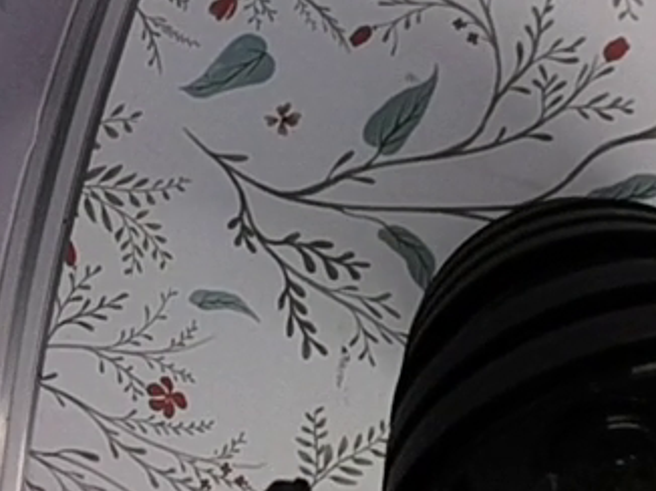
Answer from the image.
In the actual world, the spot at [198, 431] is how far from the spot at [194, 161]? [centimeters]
9.1
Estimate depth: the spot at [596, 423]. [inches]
4.0
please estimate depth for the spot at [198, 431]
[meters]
0.225
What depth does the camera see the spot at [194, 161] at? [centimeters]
23.1
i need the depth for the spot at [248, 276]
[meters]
0.224
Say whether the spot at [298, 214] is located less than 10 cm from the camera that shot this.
no
